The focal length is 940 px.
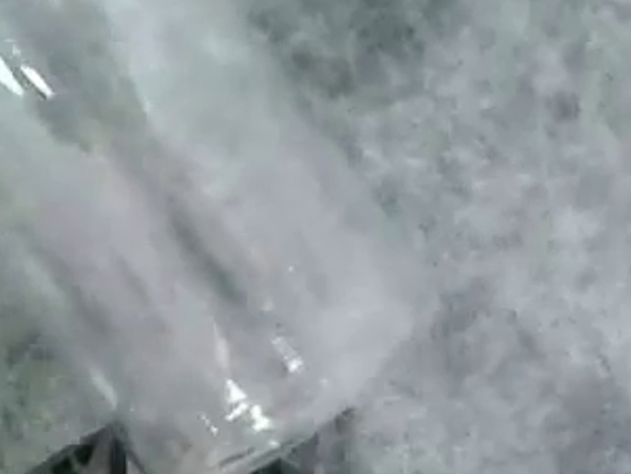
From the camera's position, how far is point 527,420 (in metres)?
0.14

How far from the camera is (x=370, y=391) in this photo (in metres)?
0.14

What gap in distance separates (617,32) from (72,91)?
0.08 metres

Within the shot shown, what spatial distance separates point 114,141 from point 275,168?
2.4 cm

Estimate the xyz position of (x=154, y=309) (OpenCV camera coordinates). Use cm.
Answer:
(-2.3, 1.0, 13.1)

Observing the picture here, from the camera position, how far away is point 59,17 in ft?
0.45

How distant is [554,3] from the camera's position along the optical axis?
6.03 inches

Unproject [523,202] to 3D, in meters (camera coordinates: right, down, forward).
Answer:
(0.031, -0.005, 0.149)

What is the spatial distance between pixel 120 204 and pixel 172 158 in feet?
0.03

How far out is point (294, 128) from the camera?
0.469 ft

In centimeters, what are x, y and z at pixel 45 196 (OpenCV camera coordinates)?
(-3.9, -0.6, 13.4)

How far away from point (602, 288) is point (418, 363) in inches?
1.23

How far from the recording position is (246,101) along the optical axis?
0.14 meters

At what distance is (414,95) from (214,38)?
3.1cm

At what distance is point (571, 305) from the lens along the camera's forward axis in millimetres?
148

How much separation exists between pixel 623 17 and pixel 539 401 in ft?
0.20

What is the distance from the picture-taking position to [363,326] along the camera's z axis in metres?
0.14

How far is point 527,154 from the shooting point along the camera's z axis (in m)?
0.15
